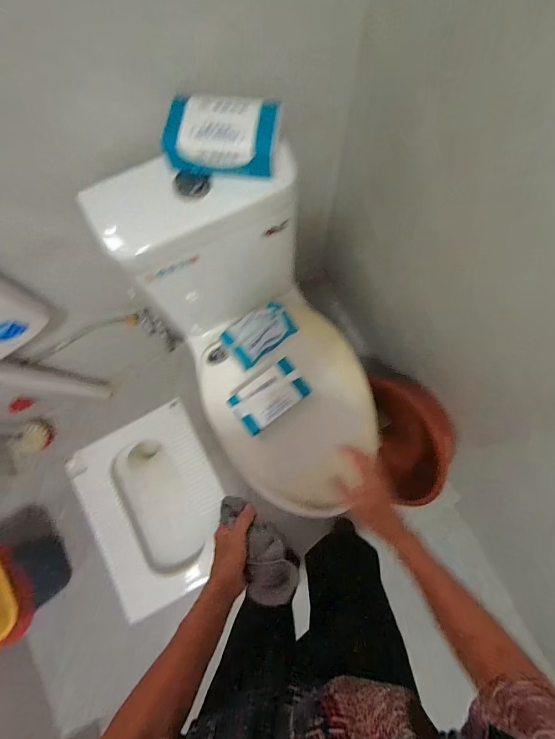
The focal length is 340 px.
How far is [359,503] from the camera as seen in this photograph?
1.591 feet

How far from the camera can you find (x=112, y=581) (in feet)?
3.57

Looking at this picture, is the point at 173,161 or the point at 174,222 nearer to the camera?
the point at 173,161

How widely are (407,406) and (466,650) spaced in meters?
0.64

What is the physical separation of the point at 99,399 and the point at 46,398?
156 millimetres

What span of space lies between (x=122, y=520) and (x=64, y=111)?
1133mm

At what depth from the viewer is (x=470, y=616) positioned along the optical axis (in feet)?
1.20

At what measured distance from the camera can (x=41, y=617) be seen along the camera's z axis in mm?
965

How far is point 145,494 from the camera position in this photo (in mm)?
1155

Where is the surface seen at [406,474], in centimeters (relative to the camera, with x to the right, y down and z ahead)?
(35.3, 28.8, 92.6)

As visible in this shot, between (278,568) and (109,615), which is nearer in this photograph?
(278,568)

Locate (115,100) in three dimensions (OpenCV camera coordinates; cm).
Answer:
(-36.6, -61.1, 76.3)

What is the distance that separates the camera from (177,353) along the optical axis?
1.25 m

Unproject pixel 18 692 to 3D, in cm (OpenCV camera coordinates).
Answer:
(-68.3, 85.2, 88.8)

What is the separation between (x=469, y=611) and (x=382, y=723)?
174 millimetres

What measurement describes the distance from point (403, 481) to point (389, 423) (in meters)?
0.16

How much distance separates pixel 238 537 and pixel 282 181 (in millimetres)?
522

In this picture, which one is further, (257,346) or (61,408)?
(61,408)

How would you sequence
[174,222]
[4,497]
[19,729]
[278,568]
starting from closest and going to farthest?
[278,568]
[174,222]
[19,729]
[4,497]

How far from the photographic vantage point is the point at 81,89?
70.7 cm

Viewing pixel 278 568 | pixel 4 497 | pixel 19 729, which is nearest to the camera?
pixel 278 568

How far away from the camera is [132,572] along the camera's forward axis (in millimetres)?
1117

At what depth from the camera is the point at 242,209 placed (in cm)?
51.4
